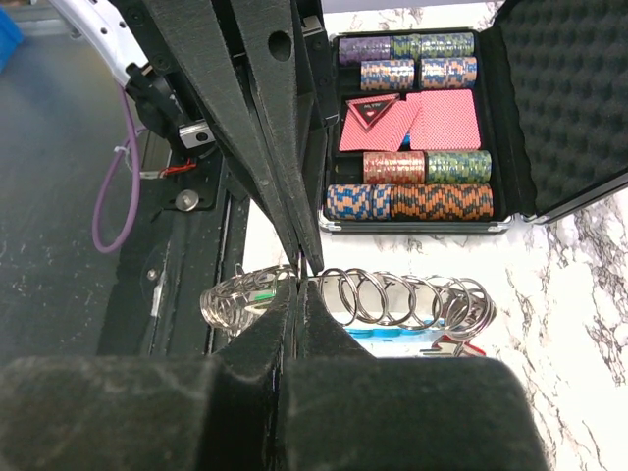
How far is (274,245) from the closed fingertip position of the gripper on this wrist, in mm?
308

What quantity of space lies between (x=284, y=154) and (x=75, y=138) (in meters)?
0.550

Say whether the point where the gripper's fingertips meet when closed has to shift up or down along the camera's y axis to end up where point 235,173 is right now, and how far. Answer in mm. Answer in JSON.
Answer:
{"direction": "up", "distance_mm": 51}

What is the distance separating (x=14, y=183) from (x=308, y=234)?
57.7cm

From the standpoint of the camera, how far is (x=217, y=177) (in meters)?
0.495

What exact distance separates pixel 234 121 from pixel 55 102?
2.025 ft

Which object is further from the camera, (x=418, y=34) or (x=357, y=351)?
(x=418, y=34)

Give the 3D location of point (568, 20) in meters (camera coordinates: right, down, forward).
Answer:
(0.263, -0.227, 0.397)

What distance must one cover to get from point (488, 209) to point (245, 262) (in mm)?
272

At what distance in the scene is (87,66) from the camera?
611mm

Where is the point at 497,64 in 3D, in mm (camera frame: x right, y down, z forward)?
(225, -215, 474)

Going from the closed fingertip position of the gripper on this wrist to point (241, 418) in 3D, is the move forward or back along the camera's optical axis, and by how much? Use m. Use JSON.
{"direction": "back", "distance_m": 0.098}

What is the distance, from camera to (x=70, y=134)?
0.556 metres

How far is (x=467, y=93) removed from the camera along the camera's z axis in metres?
0.480

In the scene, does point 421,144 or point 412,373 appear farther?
point 421,144

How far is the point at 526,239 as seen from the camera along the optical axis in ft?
1.393

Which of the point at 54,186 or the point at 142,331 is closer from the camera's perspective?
the point at 142,331

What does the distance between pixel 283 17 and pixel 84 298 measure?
44.5 centimetres

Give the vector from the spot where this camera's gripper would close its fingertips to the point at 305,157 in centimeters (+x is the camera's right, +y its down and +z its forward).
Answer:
(0.1, -5.6, 2.5)

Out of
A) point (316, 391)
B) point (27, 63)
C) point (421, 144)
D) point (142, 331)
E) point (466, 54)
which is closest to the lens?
point (316, 391)

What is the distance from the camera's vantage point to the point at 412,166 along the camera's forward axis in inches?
16.79

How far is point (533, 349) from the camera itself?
0.379 meters

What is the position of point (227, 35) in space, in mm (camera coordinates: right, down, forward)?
(-29, -65, 124)

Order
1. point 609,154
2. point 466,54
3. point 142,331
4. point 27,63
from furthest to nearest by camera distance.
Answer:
1. point 27,63
2. point 466,54
3. point 142,331
4. point 609,154

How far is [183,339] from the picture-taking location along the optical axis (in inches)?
16.60

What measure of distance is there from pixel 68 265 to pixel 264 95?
17.98 inches

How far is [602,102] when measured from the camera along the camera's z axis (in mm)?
343
